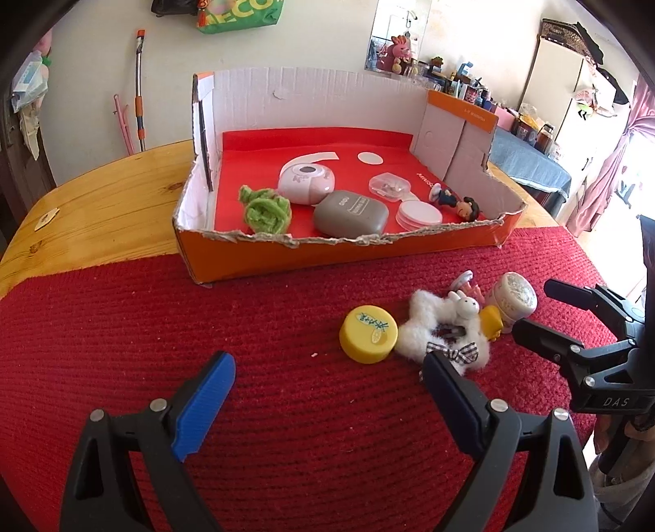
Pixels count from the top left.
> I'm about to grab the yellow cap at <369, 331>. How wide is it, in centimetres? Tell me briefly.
The yellow cap at <369, 331> is roughly 2.9 centimetres across.
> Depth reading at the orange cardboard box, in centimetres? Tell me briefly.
Along the camera's viewing axis, the orange cardboard box is 24.2 centimetres out.
